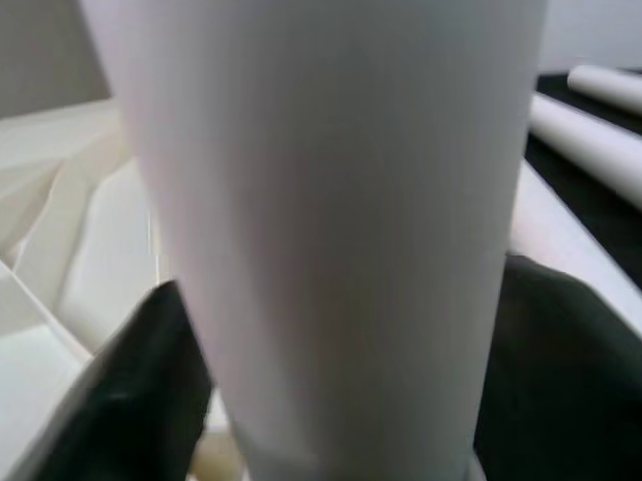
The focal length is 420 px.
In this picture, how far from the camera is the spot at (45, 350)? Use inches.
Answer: about 6.9 in
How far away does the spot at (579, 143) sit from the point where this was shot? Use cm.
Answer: about 29.5 cm
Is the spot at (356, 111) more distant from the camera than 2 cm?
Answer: yes
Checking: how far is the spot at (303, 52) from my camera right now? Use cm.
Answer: about 4.1 cm
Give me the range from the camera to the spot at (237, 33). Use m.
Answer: about 0.041 m
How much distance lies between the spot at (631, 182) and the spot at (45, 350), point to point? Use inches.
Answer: about 12.6 in
